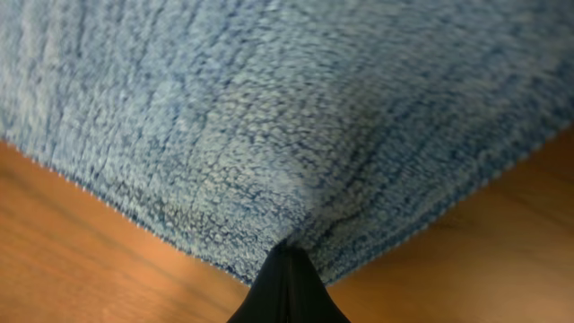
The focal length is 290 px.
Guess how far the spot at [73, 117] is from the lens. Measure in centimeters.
Approximately 8.8 cm
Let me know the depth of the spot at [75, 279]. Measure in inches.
Approximately 5.1 in
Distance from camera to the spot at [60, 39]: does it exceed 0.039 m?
Yep
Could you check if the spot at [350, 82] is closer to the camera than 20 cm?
Yep
